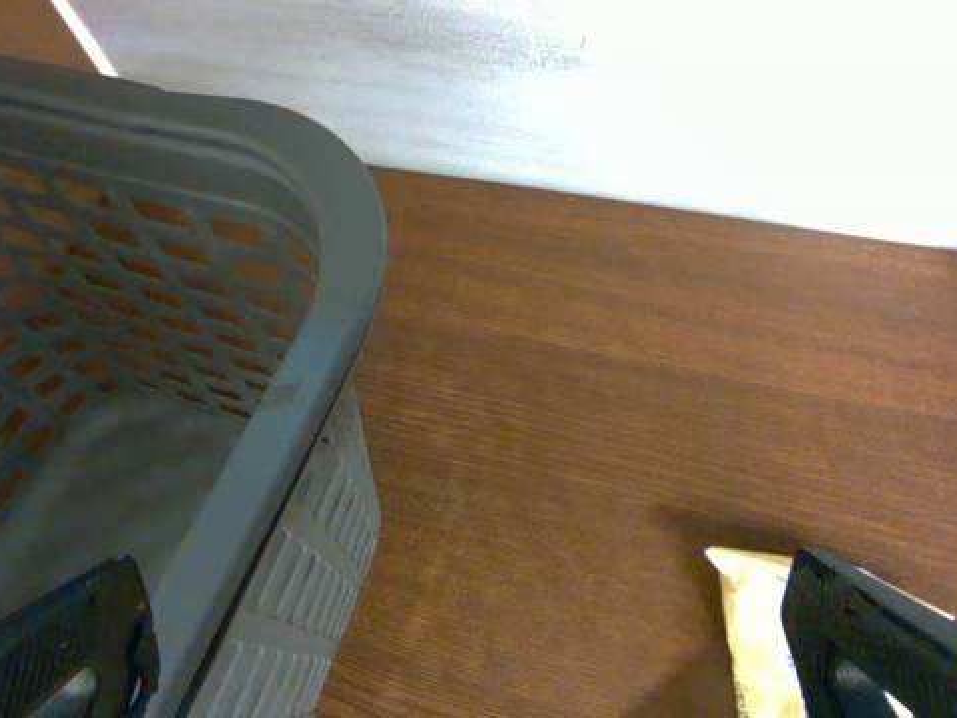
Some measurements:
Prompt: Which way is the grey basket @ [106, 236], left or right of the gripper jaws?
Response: left

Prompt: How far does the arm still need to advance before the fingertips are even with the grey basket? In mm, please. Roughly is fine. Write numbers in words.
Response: two hundred fifteen millimetres

